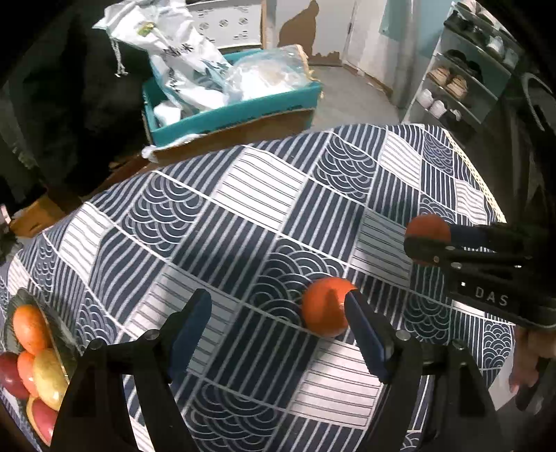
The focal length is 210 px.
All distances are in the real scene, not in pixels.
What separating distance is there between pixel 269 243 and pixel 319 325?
0.285 ft

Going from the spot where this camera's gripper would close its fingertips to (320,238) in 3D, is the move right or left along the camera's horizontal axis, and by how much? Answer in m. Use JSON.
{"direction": "right", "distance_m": 0.043}

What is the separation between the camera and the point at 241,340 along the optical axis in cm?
15.5

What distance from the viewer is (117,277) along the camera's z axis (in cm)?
14.9

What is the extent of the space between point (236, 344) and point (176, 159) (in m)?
0.333

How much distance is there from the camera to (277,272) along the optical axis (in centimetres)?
18.6

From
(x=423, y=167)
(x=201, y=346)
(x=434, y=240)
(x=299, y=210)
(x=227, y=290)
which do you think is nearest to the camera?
(x=434, y=240)

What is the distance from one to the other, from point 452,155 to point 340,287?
0.347 meters

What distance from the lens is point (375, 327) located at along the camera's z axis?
0.077 m

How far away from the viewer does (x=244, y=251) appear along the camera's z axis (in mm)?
188

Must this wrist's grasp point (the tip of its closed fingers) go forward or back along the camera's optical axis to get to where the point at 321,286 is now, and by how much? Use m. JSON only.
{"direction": "forward", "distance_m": 0.021}

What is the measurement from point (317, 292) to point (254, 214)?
96 mm

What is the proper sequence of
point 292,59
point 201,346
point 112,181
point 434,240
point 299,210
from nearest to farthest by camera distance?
point 434,240
point 201,346
point 299,210
point 292,59
point 112,181

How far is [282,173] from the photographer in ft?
0.712

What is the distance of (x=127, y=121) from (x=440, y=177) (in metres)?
0.660

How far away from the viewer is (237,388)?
0.134m

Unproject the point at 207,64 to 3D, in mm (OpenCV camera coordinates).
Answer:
(-137, -337, 306)

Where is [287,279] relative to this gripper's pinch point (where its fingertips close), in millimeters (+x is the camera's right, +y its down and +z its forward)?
(10, 5, 53)

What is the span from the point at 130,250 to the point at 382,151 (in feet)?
1.044

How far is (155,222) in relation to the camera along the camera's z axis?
18.1cm

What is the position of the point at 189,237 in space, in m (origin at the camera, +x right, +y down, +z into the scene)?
(-0.079, 0.003, 0.184)

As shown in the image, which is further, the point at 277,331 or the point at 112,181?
the point at 112,181

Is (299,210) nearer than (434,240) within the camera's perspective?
No

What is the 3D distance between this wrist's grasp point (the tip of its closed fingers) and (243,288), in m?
0.053

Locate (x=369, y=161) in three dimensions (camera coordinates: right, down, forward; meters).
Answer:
(0.118, -0.093, 0.240)

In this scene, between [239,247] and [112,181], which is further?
[112,181]

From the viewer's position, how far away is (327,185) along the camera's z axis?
0.739 ft
